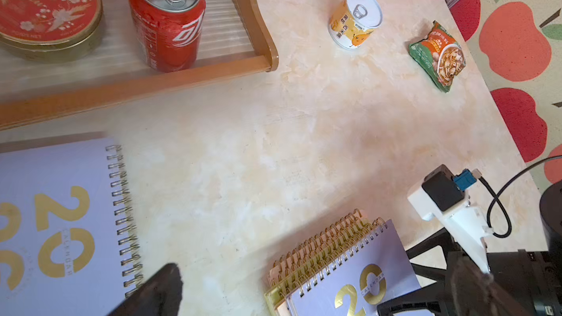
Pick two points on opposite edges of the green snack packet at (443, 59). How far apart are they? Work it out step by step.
Physical span: about 10.5 cm
Opposite edges: (424, 39), (457, 74)
Span in the image = sqrt((457 - 424)^2 + (74 - 39)^2) = 48 px
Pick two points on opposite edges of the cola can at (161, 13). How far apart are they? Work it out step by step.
Physical span: about 6.4 cm
Opposite edges: (133, 20), (205, 3)
Span in the image = sqrt((205 - 133)^2 + (20 - 3)^2) = 74 px
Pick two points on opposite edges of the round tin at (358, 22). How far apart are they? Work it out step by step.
Physical span: about 7.0 cm
Opposite edges: (337, 7), (371, 32)
Span in the image = sqrt((371 - 337)^2 + (32 - 7)^2) = 42 px
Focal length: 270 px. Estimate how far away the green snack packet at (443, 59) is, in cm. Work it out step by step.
Distance = focal length * physical span / span in the image = 270 * 10.5 / 48 = 59.1 cm
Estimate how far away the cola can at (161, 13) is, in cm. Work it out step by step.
Distance = focal length * physical span / span in the image = 270 * 6.4 / 74 = 23.4 cm
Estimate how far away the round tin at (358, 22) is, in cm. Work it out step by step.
Distance = focal length * physical span / span in the image = 270 * 7.0 / 42 = 45.0 cm
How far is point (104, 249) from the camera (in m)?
0.235
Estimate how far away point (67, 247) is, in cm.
22.5
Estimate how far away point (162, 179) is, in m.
0.286
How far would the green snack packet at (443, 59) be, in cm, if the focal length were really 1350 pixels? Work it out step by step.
Distance = focal length * physical span / span in the image = 1350 * 10.5 / 48 = 295.3 cm
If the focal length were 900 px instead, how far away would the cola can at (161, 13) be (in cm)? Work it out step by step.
Distance = focal length * physical span / span in the image = 900 * 6.4 / 74 = 77.8 cm
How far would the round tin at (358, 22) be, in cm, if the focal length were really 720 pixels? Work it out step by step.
Distance = focal length * physical span / span in the image = 720 * 7.0 / 42 = 120.0 cm
